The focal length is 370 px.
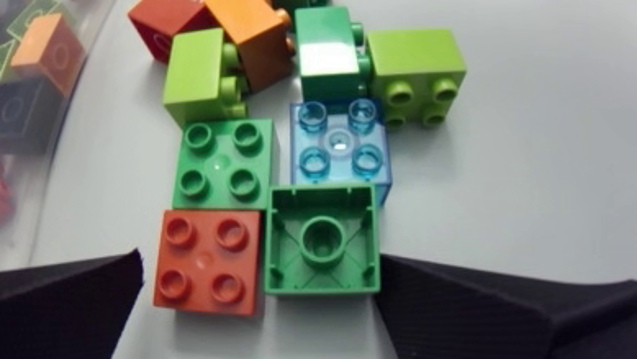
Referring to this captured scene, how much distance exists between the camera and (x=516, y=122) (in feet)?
0.456

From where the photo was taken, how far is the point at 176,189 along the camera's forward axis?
11.2 centimetres

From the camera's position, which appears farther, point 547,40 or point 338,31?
point 547,40

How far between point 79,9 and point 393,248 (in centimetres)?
18.0

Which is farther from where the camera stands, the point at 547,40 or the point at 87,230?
the point at 547,40

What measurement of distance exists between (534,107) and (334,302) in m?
0.116

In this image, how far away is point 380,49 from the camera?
11.5 cm

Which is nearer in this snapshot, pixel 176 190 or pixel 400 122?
pixel 176 190

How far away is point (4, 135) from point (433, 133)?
0.545 ft

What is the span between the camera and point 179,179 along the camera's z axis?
0.110 metres

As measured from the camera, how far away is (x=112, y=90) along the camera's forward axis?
0.151 m

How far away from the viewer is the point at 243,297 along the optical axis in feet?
0.326

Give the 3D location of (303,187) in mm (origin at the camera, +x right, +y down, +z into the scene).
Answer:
(-4, 2, 104)

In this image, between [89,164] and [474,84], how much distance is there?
169 mm

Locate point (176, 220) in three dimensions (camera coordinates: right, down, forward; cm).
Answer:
(-4.3, 1.3, 10.6)

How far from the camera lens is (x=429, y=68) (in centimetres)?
11.2

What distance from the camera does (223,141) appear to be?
0.118m

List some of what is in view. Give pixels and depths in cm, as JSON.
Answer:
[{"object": "green brick", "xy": [321, 240], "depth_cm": 10.8}, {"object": "red brick", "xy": [210, 258], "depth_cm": 10.4}]
